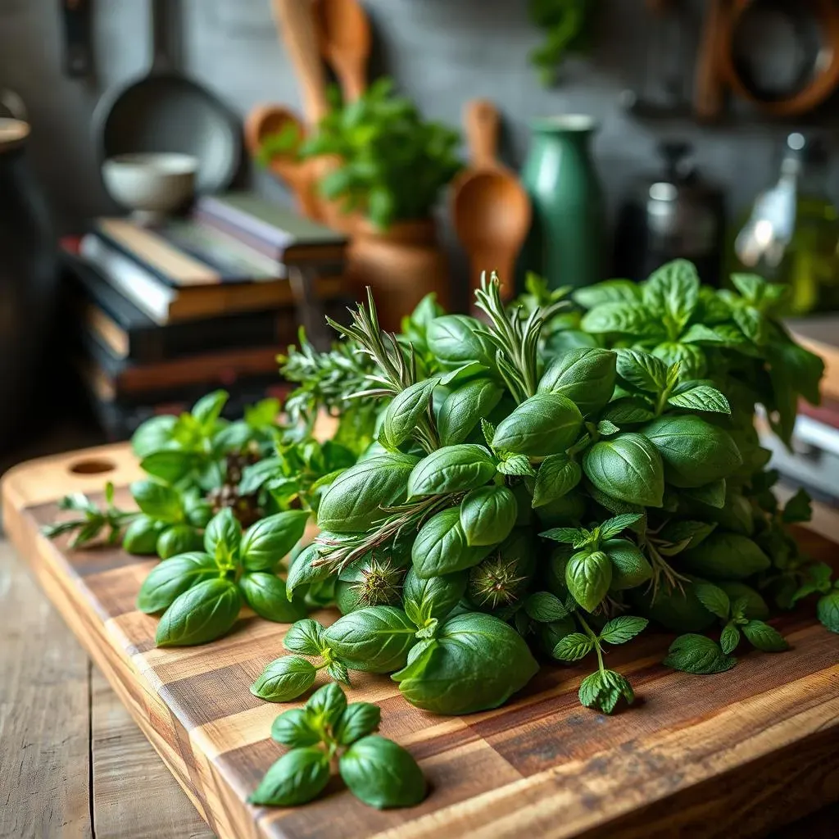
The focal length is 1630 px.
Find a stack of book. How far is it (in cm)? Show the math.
Pixel: (198, 304)
Endpoints: (77, 354), (344, 243)
Span in the image = √((344 - 77)² + (354 - 243)²) = 289 px
Physical span ≈ 26.9 cm
Depth = focal length × physical span / span in the image = 1630 × 26.9 / 289 = 151.7 cm
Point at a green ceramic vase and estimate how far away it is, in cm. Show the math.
Pixel: (564, 204)
Endpoints: (560, 116), (567, 284)
Span in the image = √((567 - 560)² + (284 - 116)²) = 168 px
Physical span ≈ 17.6 cm
Depth = focal length × physical span / span in the image = 1630 × 17.6 / 168 = 170.8 cm
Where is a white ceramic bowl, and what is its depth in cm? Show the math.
Pixel: (151, 181)
Endpoints: (102, 179), (195, 182)
Span in the image = √((195 - 102)² + (182 - 179)²) = 93 px
Physical span ≈ 9.3 cm
Depth = focal length × physical span / span in the image = 1630 × 9.3 / 93 = 163.0 cm
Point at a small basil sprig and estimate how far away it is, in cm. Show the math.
Pixel: (343, 745)
Endpoints: (271, 735), (420, 770)
Span in the image = √((420 - 271)² + (770 - 735)²) = 153 px
Physical span ≈ 9.1 cm
Depth = focal length × physical span / span in the image = 1630 × 9.1 / 153 = 96.9 cm
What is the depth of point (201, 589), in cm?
107.8
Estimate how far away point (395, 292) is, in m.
1.63
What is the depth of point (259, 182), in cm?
178.3
